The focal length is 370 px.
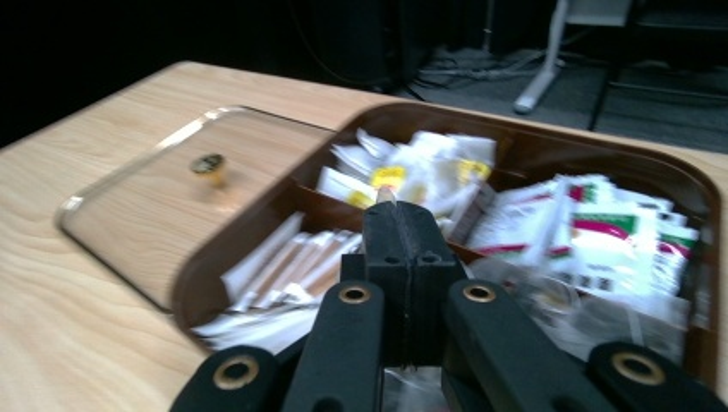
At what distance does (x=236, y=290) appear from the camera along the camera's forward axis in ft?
0.761

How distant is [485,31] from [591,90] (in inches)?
28.23

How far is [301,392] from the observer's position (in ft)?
0.157

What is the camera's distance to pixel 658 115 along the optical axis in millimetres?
1477

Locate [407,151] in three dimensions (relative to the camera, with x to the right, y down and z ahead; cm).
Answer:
(3.7, -4.5, 31.2)

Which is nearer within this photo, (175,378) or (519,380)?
(519,380)

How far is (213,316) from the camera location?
0.225 m

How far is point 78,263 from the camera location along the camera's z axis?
32.8 centimetres

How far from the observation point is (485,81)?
6.259 feet

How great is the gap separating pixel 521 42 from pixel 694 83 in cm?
82.4

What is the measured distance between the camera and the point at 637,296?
19.6cm

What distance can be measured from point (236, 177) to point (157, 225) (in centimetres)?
8.8

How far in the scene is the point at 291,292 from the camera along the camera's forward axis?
23.1 cm

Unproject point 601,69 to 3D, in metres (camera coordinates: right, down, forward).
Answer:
(1.184, -0.677, 1.839)

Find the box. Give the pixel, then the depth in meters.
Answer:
[687,184], 0.235 meters

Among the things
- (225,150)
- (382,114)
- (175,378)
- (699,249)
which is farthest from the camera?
(225,150)

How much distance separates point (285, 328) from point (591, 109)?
5.890ft
